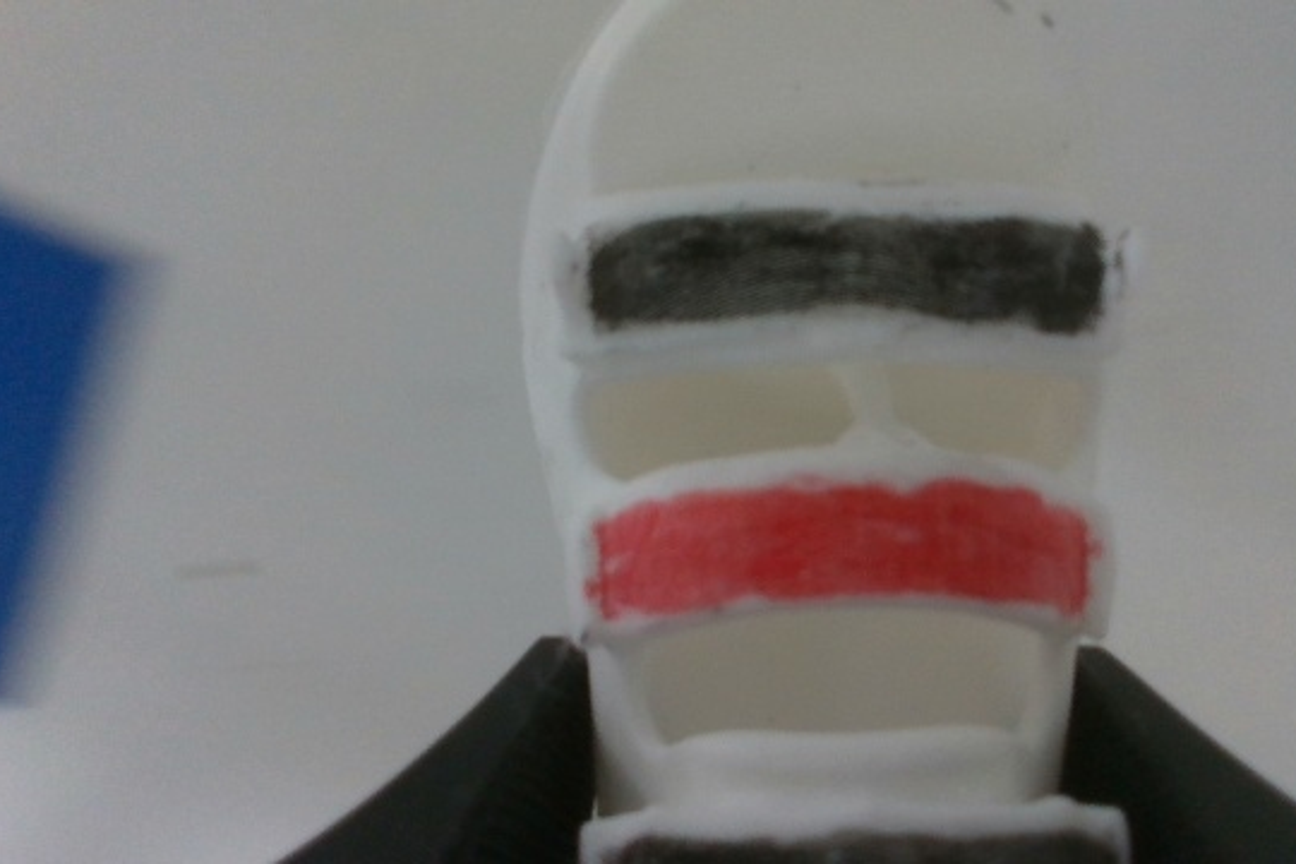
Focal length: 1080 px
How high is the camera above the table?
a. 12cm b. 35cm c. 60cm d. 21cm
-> d
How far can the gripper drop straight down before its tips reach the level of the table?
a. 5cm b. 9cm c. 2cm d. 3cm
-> b
